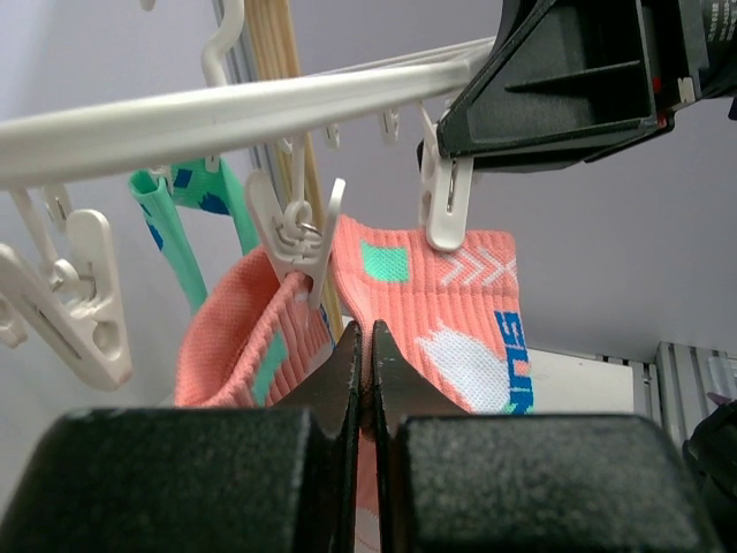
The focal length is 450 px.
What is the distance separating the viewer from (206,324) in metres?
0.14

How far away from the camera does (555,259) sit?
0.73m

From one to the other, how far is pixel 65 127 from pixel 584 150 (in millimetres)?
188

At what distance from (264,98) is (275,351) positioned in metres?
0.08

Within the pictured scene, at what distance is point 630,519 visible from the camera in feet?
0.10

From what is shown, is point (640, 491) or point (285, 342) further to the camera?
point (285, 342)

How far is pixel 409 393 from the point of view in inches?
3.48

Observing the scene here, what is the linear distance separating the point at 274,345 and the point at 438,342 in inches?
2.27

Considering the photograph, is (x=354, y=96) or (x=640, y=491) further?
(x=354, y=96)

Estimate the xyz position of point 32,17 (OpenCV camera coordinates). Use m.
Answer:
(-0.383, -0.296, 0.505)

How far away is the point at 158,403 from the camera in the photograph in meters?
0.74

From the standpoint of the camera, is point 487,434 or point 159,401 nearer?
point 487,434

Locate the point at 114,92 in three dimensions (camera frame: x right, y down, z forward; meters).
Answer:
(-0.349, -0.253, 0.603)

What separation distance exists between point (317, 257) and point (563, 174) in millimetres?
598

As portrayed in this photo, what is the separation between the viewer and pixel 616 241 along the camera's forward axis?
674mm

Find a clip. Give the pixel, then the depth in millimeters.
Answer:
(445, 196), 176 millimeters

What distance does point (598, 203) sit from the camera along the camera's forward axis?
65.8cm

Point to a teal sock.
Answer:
(161, 225)

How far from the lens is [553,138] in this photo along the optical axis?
17.7 centimetres
